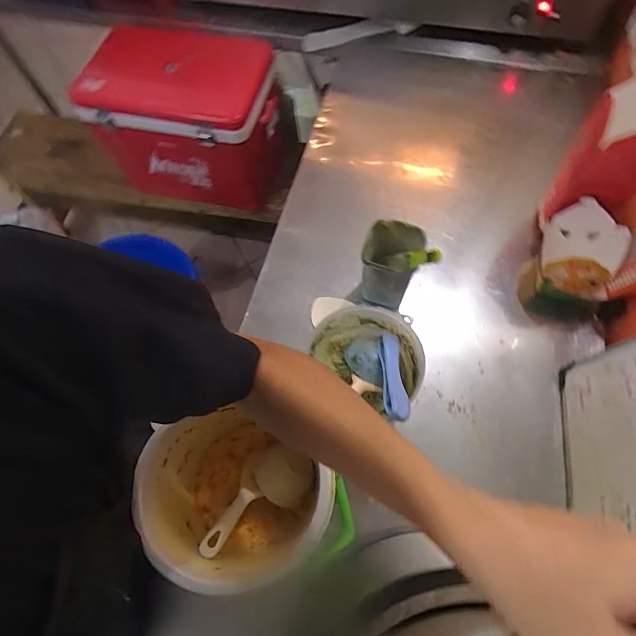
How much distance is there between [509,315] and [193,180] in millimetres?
987

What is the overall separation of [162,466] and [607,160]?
2.493ft

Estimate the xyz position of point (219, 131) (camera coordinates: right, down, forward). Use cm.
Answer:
(-25.2, -48.0, 103.9)

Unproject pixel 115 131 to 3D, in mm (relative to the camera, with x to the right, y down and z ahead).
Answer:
(-560, -515, 1118)

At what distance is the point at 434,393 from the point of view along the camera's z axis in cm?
71.7

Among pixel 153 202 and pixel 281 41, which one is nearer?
pixel 281 41

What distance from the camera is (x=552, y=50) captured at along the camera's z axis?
0.987m

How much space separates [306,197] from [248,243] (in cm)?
98.4

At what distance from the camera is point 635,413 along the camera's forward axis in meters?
0.543

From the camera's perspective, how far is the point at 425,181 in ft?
2.986

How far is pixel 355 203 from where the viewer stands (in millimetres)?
940

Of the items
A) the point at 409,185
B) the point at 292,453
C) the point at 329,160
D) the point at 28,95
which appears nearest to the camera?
the point at 292,453

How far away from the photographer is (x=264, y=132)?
1.159 metres

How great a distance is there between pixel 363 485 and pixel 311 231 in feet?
2.200

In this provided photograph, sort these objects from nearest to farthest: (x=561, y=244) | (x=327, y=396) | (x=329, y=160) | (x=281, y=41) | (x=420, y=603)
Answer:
1. (x=327, y=396)
2. (x=420, y=603)
3. (x=561, y=244)
4. (x=329, y=160)
5. (x=281, y=41)

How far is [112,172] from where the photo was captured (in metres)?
1.467

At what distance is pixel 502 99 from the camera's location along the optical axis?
1001 mm

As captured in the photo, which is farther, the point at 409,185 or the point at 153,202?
the point at 153,202

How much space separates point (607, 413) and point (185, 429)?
0.594 meters

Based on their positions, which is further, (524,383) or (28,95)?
(28,95)

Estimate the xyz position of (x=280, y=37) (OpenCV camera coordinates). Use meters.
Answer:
(-0.104, -0.784, 1.133)

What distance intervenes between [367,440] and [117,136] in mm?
1205

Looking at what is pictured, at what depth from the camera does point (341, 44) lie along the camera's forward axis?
42.94 inches
